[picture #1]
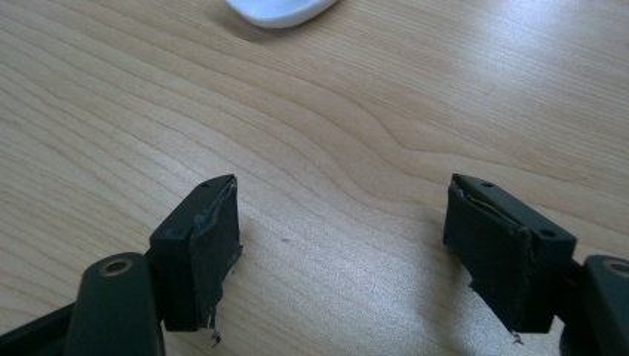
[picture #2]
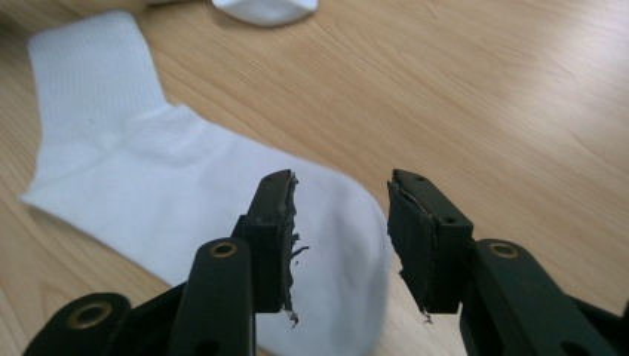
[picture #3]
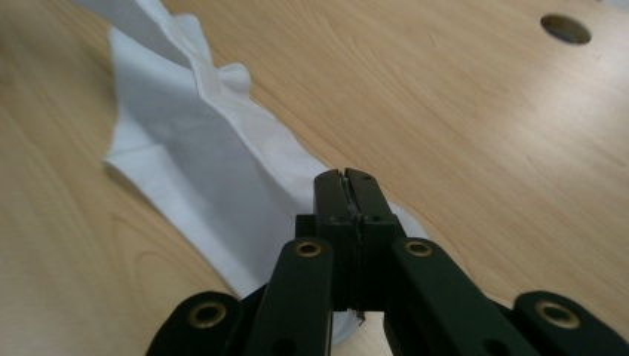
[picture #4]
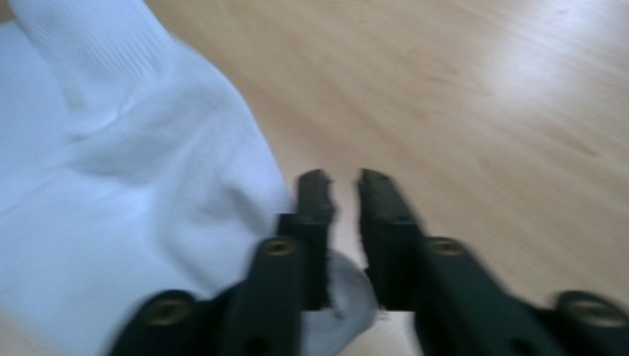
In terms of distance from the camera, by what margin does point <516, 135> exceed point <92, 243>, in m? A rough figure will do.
0.04 metres
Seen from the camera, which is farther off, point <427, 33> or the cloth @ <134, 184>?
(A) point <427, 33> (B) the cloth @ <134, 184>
(A)
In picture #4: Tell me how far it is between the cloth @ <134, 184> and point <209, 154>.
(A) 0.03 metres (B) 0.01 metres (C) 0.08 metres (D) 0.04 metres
(D)
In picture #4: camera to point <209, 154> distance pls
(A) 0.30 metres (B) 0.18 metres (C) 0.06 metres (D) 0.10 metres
(B)
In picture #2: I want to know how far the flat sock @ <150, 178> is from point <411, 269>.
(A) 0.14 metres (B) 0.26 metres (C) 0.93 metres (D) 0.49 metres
(A)
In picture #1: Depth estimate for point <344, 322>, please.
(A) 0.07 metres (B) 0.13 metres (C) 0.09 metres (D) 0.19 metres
(C)
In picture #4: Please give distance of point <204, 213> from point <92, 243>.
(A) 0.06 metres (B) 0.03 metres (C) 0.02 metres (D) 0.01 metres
(A)
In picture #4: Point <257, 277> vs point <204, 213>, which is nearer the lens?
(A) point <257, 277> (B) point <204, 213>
(A)
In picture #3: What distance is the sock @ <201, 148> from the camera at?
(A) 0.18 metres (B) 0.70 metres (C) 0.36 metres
(A)
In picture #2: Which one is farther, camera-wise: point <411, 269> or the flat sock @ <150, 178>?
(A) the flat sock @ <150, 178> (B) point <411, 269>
(A)
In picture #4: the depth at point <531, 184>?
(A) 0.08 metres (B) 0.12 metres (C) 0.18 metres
(C)
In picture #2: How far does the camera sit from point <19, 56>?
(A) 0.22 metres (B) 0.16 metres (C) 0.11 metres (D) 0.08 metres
(A)
